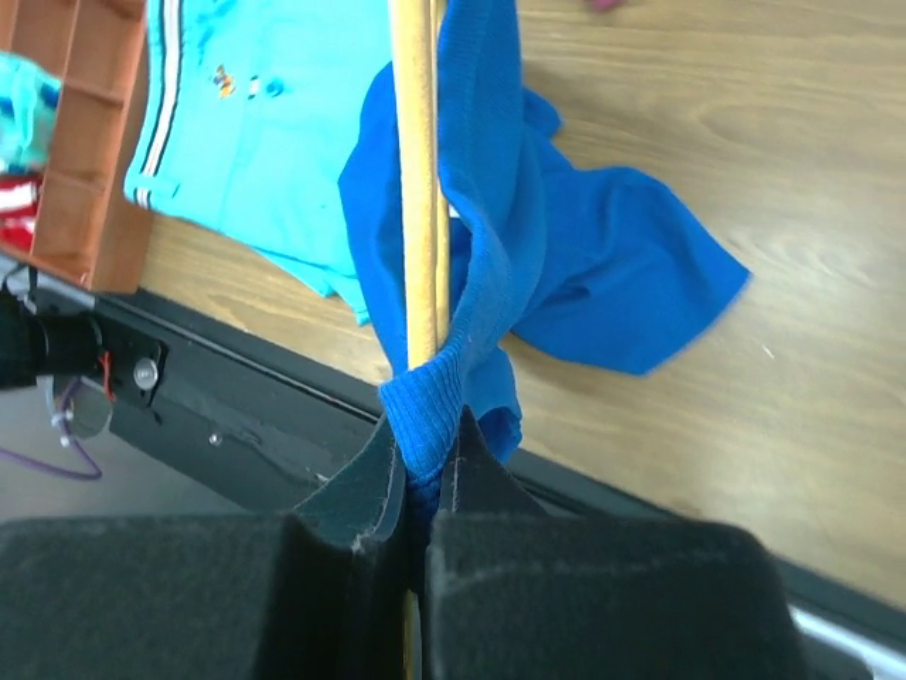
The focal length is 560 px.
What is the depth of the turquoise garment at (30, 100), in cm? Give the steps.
True span ≈ 9.9 cm
Edges: (30, 61), (30, 170)
Span in pixels = 170 - 61 = 109 px
Depth = focal length * true span / span in pixels = 560 * 9.9 / 109 = 50.9 cm
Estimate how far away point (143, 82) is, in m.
0.481
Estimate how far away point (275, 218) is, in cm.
44.9
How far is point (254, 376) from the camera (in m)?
0.506
